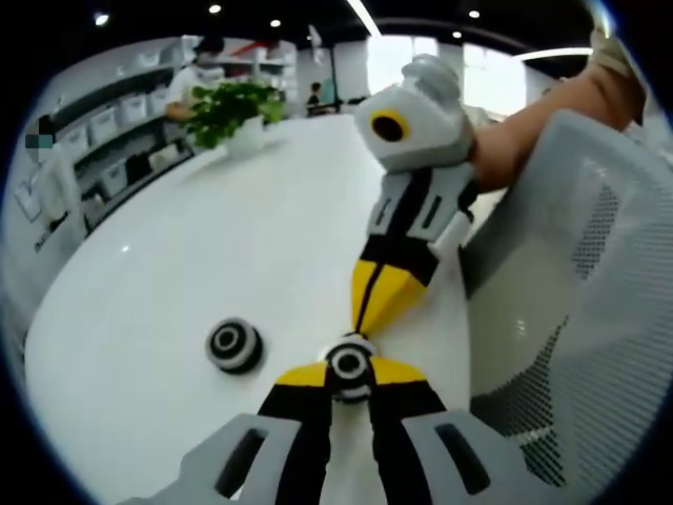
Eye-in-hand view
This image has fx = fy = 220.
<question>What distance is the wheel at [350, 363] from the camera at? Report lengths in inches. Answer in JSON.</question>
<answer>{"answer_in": 4.9}</answer>
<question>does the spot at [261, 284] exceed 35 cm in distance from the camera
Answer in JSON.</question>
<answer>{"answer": false}</answer>
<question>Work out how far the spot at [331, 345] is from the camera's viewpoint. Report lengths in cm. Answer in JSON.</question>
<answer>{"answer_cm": 13.4}</answer>
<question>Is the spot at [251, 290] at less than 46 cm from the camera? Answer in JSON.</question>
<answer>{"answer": true}</answer>
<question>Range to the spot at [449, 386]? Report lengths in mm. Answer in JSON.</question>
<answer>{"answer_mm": 118}</answer>
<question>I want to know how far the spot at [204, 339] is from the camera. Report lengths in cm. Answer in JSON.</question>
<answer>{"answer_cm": 15.7}</answer>
